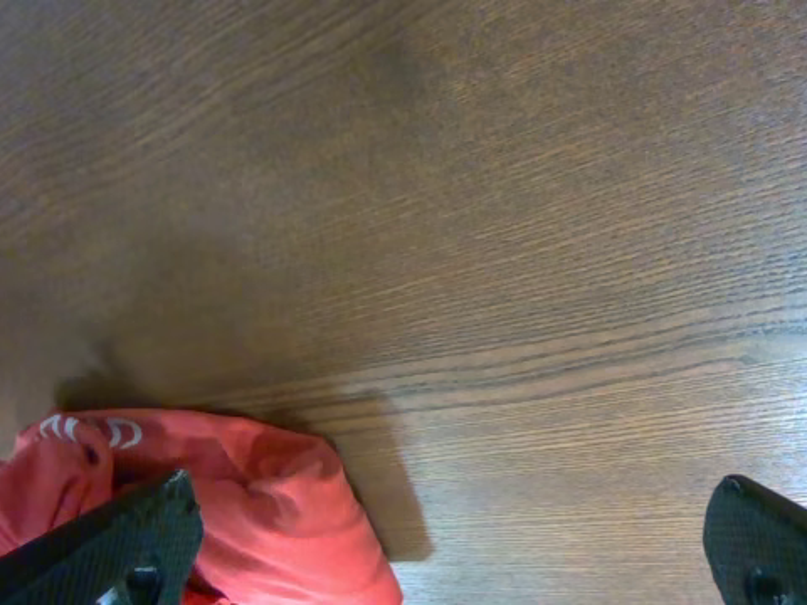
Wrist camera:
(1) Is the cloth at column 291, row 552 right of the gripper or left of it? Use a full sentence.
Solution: For alignment with the cloth at column 291, row 552, the direction of travel is left.
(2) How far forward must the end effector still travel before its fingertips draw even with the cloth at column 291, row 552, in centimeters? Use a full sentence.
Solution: Measured along the approach axis, the fingertips are short of the cloth at column 291, row 552 by 12.8 cm.
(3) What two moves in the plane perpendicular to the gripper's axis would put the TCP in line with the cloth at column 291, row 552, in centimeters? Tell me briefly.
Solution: Go 8.3 cm to the left and 16.2 cm down.
